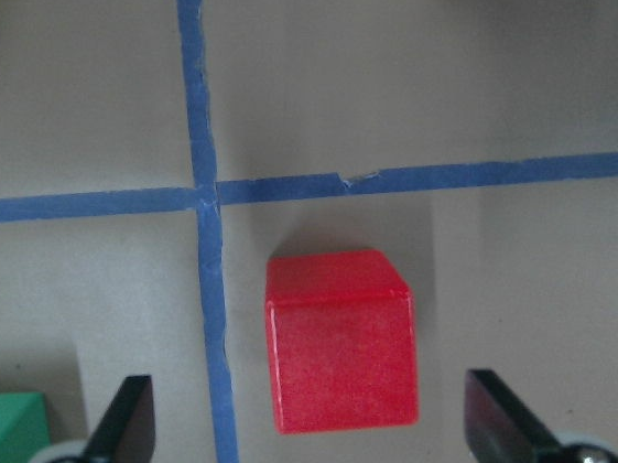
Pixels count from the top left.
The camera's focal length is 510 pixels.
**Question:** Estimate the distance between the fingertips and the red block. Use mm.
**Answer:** 23 millimetres

